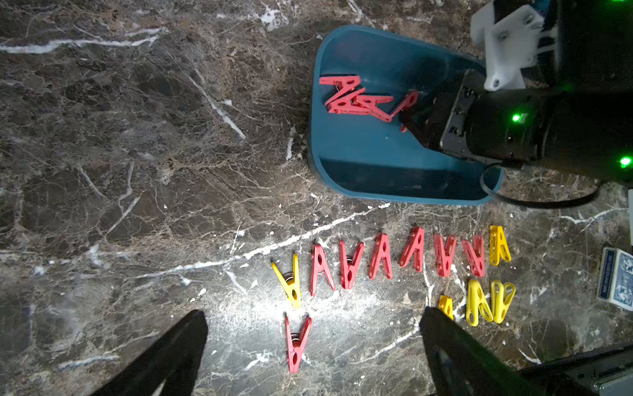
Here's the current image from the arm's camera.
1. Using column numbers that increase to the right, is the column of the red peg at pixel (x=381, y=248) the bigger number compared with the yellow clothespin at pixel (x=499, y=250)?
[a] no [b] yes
[a]
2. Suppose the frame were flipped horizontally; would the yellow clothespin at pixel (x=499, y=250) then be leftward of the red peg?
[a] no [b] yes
[b]
